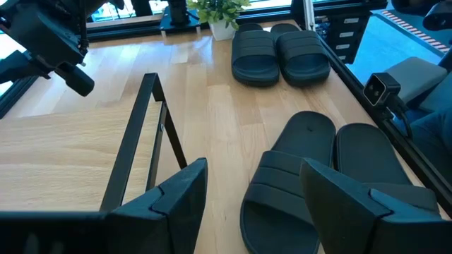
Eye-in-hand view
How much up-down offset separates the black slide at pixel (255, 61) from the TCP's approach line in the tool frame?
Offset is 0.026 m up.

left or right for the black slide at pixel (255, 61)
For the black slide at pixel (255, 61), it's right.

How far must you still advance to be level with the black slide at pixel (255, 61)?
The black slide at pixel (255, 61) is 0.390 m ahead.

